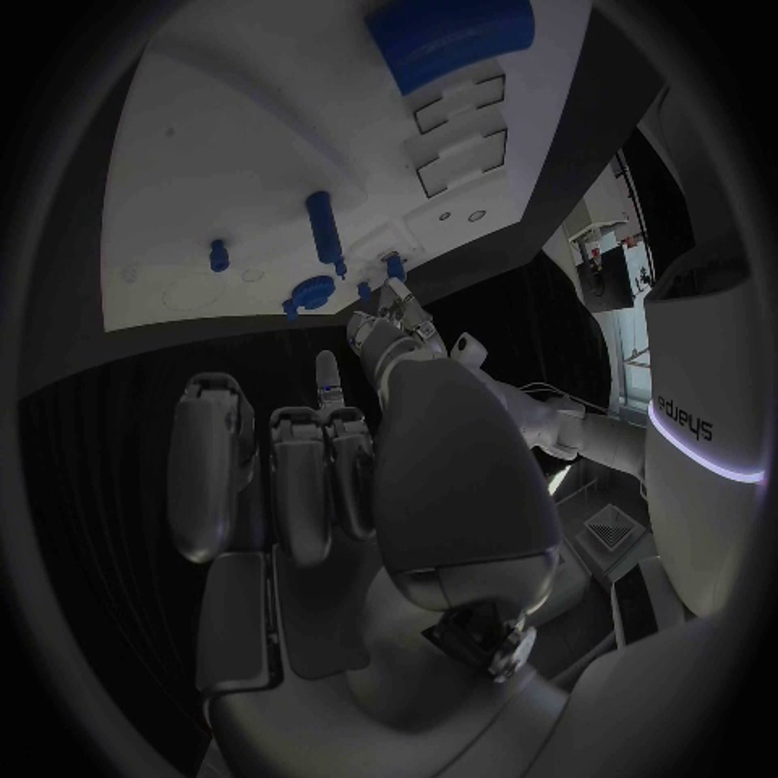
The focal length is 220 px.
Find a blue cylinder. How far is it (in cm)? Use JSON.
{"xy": [320, 209], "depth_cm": 12.3}
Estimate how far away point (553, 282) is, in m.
1.197
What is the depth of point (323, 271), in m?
0.261
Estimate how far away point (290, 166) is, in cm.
9.4
